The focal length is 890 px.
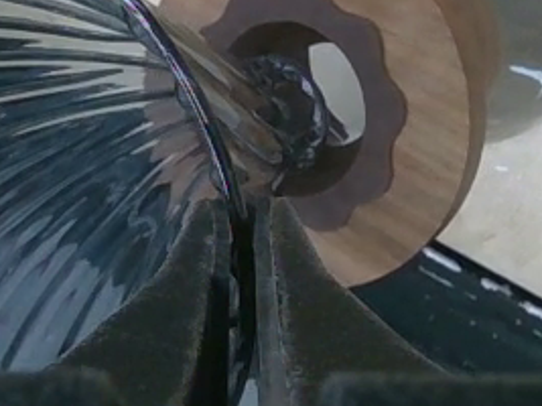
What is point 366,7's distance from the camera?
0.211 meters

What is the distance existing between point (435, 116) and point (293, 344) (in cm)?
13.3

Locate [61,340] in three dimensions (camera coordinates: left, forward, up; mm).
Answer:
(45, 192, -29)

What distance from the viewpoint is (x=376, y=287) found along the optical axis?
39.9cm

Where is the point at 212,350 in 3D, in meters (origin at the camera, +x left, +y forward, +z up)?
(0.006, 0.086, -0.014)

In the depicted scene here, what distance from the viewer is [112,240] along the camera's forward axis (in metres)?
0.197

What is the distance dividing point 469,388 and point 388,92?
0.603 ft

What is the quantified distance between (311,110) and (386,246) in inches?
1.59

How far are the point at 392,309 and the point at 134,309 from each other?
310 mm

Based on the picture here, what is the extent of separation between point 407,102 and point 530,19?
5.70 inches

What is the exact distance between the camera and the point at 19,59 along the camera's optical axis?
18.3 centimetres

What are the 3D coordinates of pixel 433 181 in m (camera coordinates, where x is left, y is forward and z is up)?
(-0.039, 0.215, 0.005)

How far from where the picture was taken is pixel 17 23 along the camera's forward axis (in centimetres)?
17.5

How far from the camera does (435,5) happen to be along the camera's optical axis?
7.96 inches

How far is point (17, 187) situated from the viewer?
0.195 meters

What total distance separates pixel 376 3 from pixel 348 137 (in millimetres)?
40

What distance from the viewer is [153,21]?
0.153 m

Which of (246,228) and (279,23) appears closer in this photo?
(246,228)

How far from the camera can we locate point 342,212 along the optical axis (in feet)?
0.753
